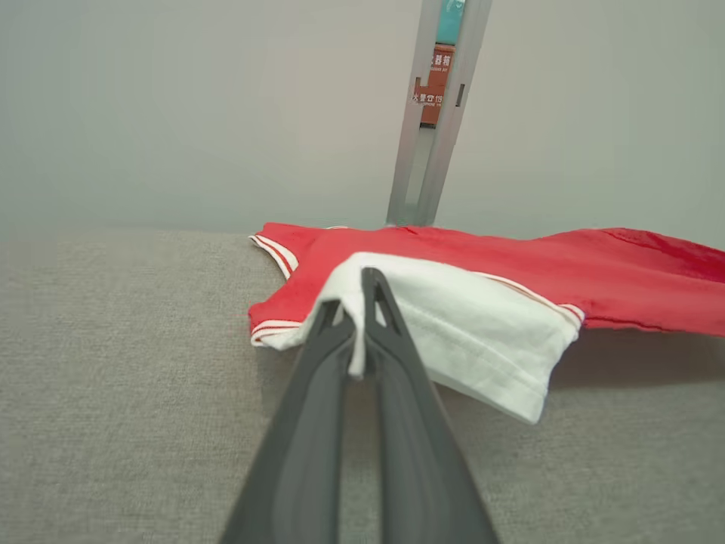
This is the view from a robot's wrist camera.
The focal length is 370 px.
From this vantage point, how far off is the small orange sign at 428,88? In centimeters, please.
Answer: 58.4 centimeters
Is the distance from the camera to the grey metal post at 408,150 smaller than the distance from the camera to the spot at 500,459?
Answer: no
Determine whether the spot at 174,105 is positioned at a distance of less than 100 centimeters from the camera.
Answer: yes
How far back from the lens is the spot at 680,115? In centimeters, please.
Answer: 69.4 centimeters
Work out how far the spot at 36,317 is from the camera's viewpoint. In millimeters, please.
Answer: 230 millimeters
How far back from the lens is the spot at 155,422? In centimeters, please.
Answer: 18.4 centimeters
